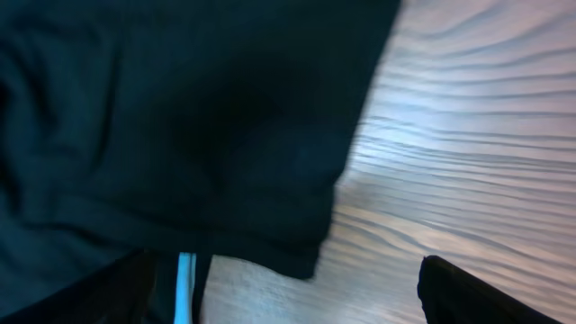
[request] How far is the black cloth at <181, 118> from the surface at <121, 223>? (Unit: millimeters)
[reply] 75
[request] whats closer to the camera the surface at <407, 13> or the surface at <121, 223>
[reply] surface at <407, 13>
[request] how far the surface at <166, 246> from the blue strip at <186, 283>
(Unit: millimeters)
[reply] 25
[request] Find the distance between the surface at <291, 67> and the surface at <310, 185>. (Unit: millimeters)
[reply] 65
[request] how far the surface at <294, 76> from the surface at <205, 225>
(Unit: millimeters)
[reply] 99
